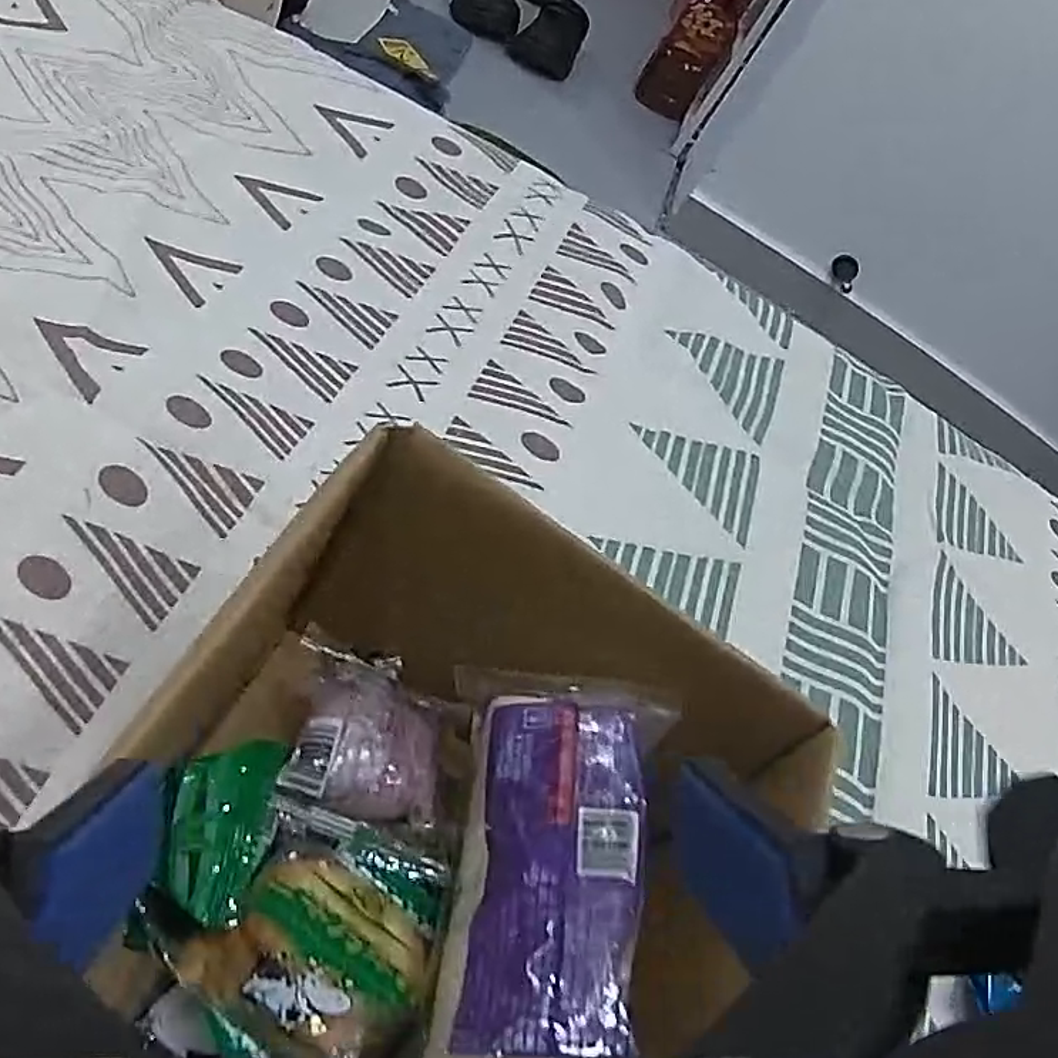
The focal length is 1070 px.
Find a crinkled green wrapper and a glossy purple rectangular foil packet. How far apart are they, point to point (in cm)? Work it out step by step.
Crinkled green wrapper: at (215, 829), depth ≈ 24.0 cm
Glossy purple rectangular foil packet: at (551, 883), depth ≈ 23.8 cm
Gap across the image ≈ 8.0 cm
Depth gap = 24.0 − 23.8 = 0.2 cm
Distance = √(gap across the image² + depth gap²) = √(8.0² + 0.2²) = 8.0 cm
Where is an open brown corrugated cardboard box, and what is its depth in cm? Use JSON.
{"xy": [432, 556], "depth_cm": 29.4}
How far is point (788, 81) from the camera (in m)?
1.348
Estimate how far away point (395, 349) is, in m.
0.457
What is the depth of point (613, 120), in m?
1.689
